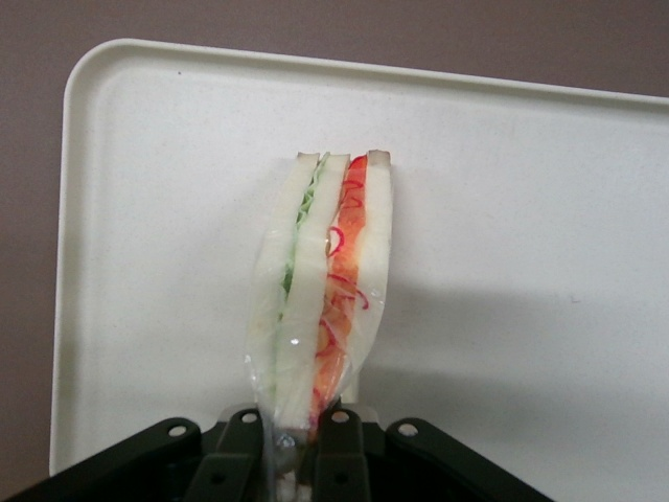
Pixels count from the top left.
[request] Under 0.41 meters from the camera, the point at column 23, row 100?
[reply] yes
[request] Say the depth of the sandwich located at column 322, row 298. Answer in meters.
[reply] Around 0.139 meters.
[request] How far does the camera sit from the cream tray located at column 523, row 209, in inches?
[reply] Close to 8.5 inches.
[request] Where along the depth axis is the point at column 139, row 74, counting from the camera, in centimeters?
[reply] The camera is 21.3 centimeters from the point at column 139, row 74.
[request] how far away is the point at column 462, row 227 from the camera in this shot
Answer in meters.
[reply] Looks like 0.218 meters.
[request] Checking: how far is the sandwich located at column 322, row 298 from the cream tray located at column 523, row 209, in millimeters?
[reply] Estimated: 136 millimeters.
